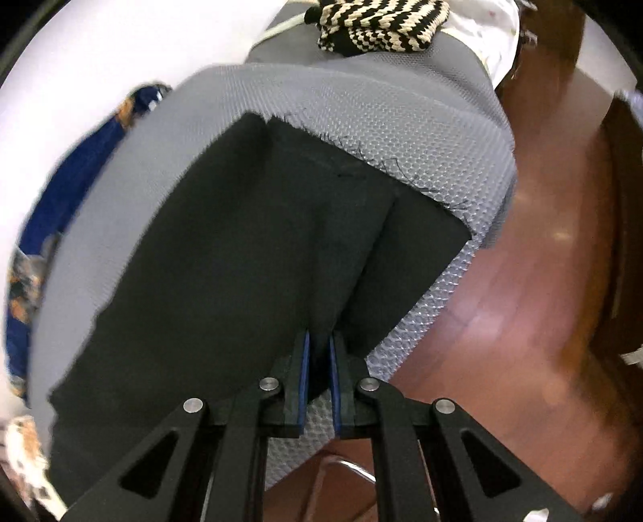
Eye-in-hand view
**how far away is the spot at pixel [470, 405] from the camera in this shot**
~22.3 in

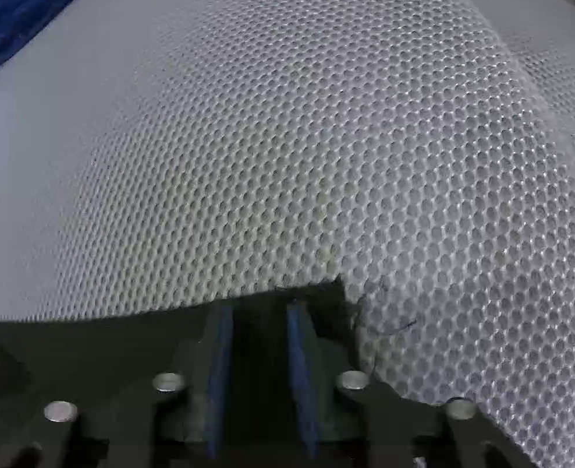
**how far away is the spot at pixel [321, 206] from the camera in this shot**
~5.2 in

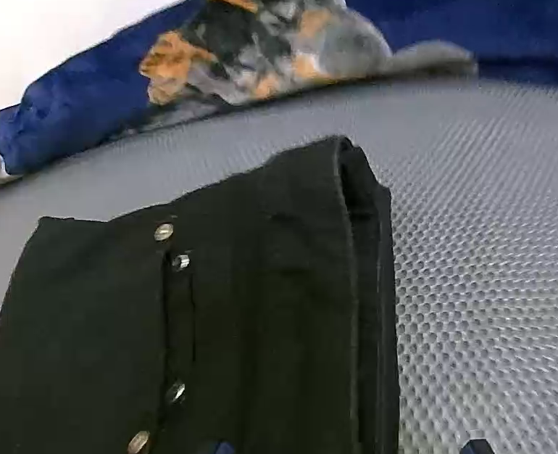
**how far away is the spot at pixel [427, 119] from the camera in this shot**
~12.1 in

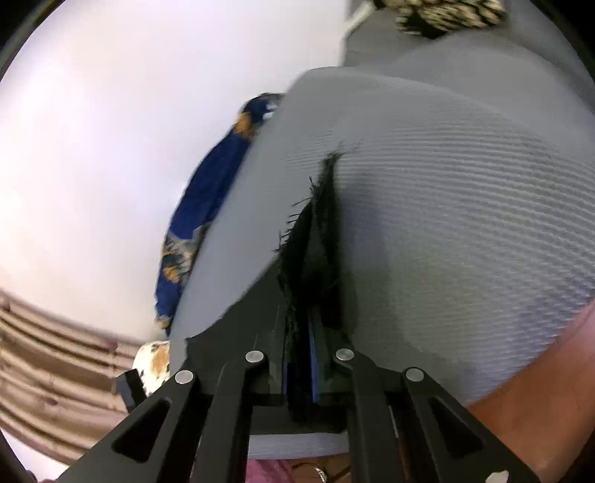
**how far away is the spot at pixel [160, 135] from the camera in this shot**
~18.9 in

